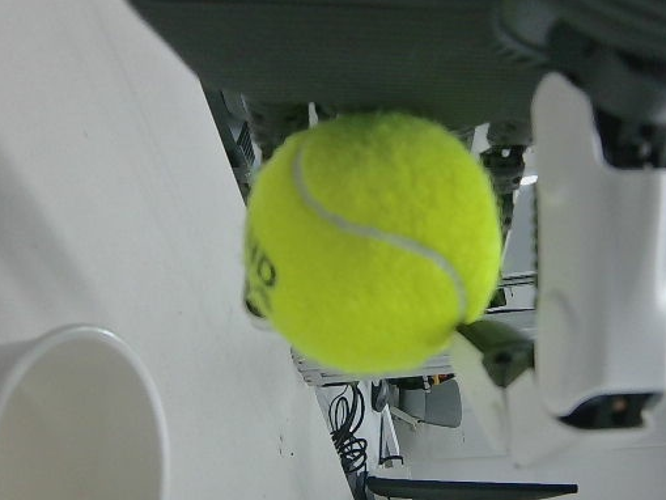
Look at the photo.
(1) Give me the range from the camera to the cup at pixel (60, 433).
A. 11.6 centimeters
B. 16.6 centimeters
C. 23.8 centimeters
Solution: C. 23.8 centimeters
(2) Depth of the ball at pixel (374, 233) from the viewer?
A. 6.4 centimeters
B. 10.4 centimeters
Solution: B. 10.4 centimeters
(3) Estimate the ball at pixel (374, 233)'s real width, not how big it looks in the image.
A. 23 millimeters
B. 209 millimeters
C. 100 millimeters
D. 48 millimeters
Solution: D. 48 millimeters
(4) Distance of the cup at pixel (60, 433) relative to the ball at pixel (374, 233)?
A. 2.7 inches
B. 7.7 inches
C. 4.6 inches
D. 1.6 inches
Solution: B. 7.7 inches
